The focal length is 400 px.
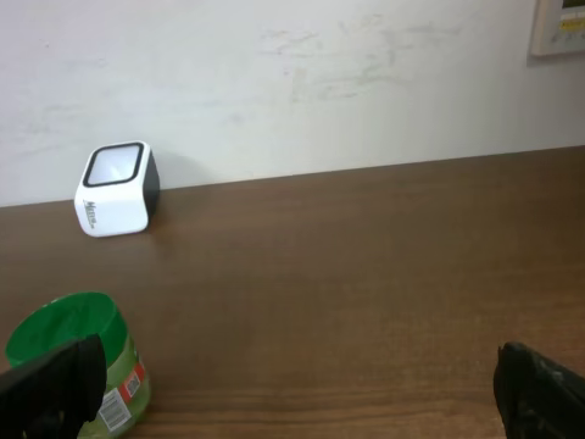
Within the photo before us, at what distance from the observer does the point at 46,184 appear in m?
0.643

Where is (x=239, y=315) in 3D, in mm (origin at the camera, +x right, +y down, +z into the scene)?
(-49, 88, 365)

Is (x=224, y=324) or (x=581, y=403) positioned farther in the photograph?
(x=224, y=324)

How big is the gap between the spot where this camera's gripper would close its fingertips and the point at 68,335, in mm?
205

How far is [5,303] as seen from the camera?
1.382ft

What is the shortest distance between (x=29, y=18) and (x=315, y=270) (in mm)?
504

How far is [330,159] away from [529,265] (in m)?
0.325

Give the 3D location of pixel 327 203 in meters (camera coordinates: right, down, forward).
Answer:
(0.047, -0.023, 0.540)

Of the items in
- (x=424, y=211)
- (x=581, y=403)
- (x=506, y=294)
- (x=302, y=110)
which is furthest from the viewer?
(x=302, y=110)

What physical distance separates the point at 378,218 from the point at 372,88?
0.669 ft

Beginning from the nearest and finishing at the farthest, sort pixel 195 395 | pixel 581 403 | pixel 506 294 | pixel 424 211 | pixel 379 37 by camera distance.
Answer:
pixel 581 403
pixel 195 395
pixel 506 294
pixel 424 211
pixel 379 37

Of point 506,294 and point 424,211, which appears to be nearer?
point 506,294

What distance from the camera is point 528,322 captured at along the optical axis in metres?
0.320

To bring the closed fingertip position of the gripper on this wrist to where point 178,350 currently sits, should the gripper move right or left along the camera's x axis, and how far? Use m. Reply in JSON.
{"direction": "left", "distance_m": 0.096}

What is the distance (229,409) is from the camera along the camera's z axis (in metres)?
0.280

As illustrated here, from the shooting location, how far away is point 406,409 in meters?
0.266

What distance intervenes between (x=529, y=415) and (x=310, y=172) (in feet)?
1.859

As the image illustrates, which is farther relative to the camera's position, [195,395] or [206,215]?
[206,215]

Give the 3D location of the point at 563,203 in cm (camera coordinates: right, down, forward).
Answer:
(32.5, -2.0, 47.3)

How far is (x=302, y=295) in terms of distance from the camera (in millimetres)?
379

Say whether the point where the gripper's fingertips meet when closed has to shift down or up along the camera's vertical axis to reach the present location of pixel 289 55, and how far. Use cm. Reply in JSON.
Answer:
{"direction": "up", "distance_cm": 26.1}

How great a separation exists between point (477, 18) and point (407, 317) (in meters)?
0.422

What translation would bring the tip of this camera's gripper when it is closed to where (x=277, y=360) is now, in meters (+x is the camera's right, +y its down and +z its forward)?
(-0.011, 0.077, 0.219)

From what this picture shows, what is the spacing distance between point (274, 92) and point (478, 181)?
0.313 meters

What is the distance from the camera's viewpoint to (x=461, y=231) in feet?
1.458

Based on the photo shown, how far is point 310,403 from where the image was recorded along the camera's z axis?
27.7 cm

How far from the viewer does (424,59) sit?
548 millimetres
